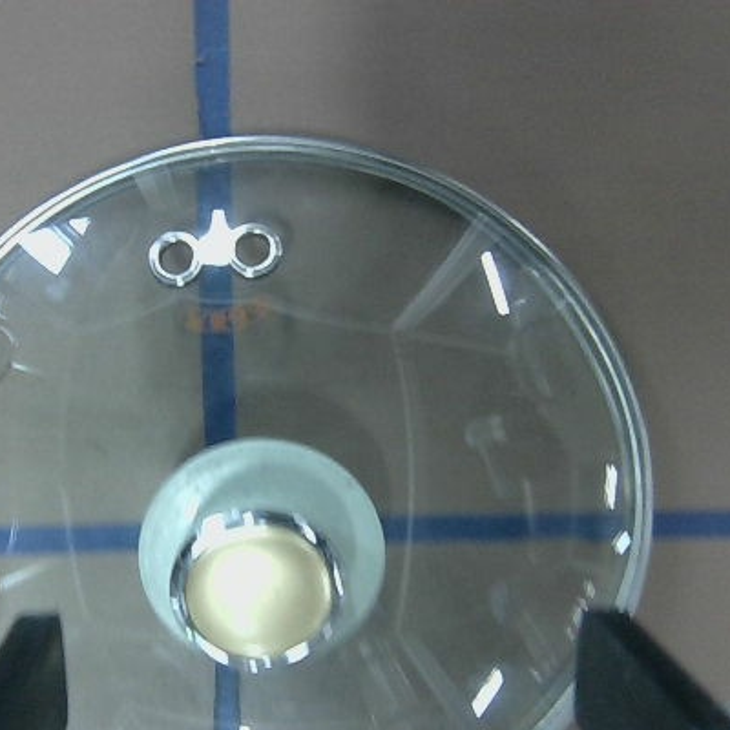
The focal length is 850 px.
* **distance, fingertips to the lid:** 2.1 inches
